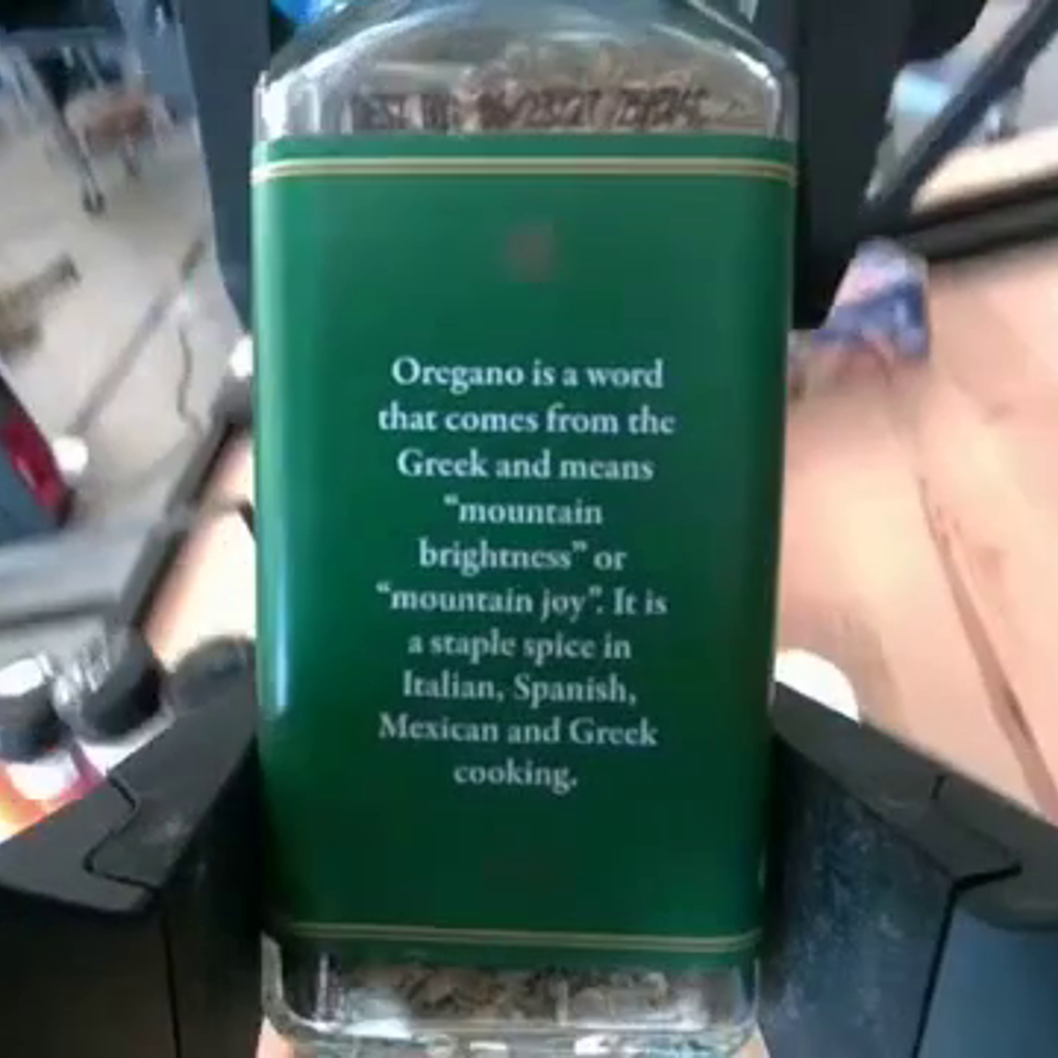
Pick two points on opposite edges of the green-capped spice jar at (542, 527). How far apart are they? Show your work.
Actual size ≈ 4.2 cm
Edges: (260, 527), (777, 527)
Apparent size = 777 - 260 = 517 px
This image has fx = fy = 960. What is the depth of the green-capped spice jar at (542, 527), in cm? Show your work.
Depth = focal length · actual size / apparent size = 960 · 4.2 / 517 = 7.8 cm
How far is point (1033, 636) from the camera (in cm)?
42.5
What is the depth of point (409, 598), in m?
0.077
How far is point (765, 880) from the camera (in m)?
0.084
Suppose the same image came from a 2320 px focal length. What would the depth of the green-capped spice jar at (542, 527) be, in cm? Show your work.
Depth = focal length · actual size / apparent size = 2320 · 4.2 / 517 = 18.8 cm
